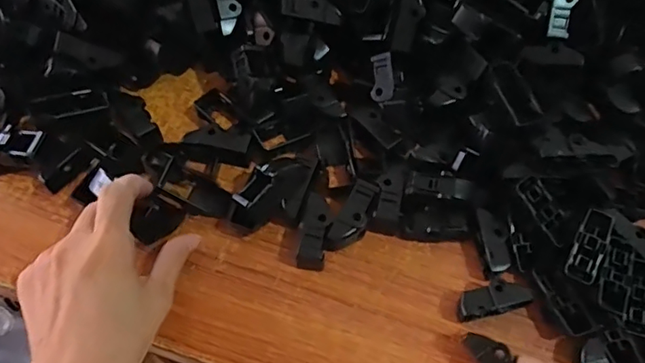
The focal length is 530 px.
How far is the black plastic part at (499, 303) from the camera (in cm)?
32.3
